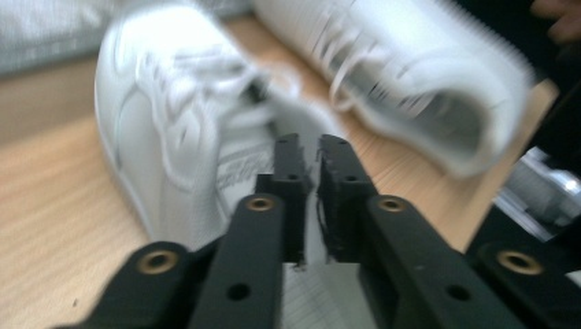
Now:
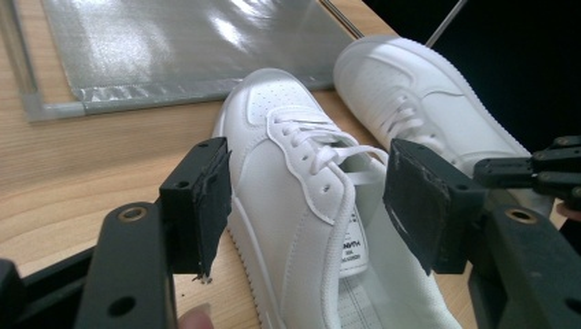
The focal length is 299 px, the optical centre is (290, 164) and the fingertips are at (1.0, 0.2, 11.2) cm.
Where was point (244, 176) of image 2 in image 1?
[117, 143]
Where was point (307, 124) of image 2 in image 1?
[193, 58]
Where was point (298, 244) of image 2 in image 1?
[164, 224]
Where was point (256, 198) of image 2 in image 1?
[136, 164]
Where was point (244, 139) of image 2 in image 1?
[113, 94]
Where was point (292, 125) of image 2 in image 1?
[165, 63]
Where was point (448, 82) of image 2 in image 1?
out of view
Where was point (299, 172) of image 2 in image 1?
[162, 122]
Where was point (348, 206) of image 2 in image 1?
[205, 158]
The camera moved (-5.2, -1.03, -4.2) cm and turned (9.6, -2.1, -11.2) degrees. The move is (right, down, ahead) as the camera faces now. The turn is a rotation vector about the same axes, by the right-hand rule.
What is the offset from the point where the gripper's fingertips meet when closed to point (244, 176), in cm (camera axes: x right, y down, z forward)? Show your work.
Match in image 1: (117, 143)
Lens distortion: small
Without the rotation = (117, 143) rotated by (-9.6, 2.1, 11.2) degrees = (135, 161)
Parallax in x = 135 - 244 = -109 px
Pixels from centre = 135 - 290 = -155 px
Depth = (focal length * move right - pixels from centre * move ahead) / parallax = (299 * (-5.2) - (-155) * (-4.2)) / (-109) = (-1554.8 - 651) / (-109) = -2205.8 / (-109) = 20.2 cm
Right of the camera = (x - centre x) * depth / focal length = (244 - 290) * 20.2 / 299 = -3.1 cm
Down from the camera = (y - centre y) * depth / focal length = (176 - 164) * 20.2 / 299 = 0.8 cm
Offset = (right, down, depth) - fingertips = (-3.1, 0.8, 20.2) - (1.0, 0.2, 11.2) = (-4.1, 0.6, 9.0) cm
Would the fingertips close on that exact spot? no
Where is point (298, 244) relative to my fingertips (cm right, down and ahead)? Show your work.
Match in image 1: (164, 224)
Lens distortion: small
Without the rotation = (164, 224) rotated by (-9.6, 2.1, 11.2) degrees = (157, 251)
Parallax in x = 157 - 298 = -141 px
Pixels from centre = 157 - 290 = -133 px
Depth = (focal length * move right - pixels from centre * move ahead) / parallax = (299 * (-5.2) - (-133) * (-4.2)) / (-141) = (-1554.8 - 558.6) / (-141) = -2113.4 / (-141) = 15.0 cm
Right of the camera = (x - centre x) * depth / focal length = (298 - 290) * 15.0 / 299 = 0.4 cm
Down from the camera = (y - centre y) * depth / focal length = (244 - 164) * 15.0 / 299 = 4.0 cm
Offset = (right, down, depth) - fingertips = (0.4, 4.0, 15.0) - (1.0, 0.2, 11.2) = (-0.6, 3.8, 3.8) cm
Would the fingertips close on that exact spot? no
